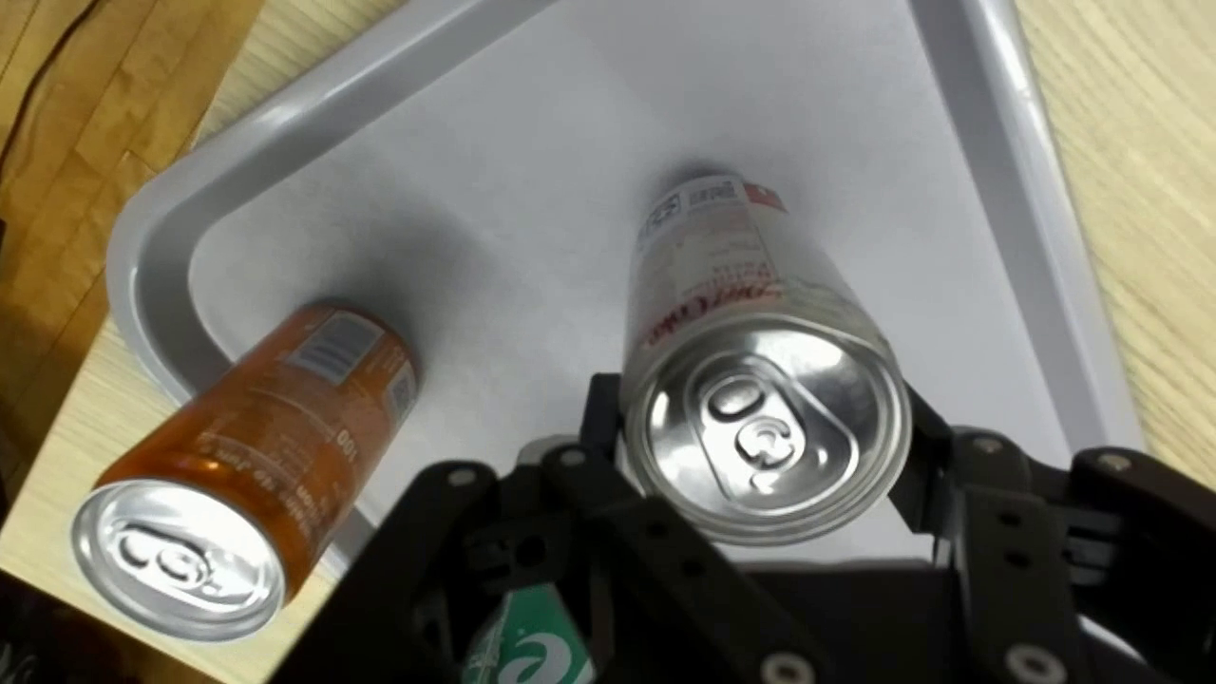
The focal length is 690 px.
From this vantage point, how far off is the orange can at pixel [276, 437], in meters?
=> Estimated at 0.185 meters.
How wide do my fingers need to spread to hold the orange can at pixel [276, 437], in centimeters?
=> About 5.4 centimeters.
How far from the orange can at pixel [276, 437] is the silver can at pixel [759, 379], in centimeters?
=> 13.0 centimeters or so.
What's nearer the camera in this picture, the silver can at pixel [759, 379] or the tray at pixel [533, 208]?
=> Going with the silver can.
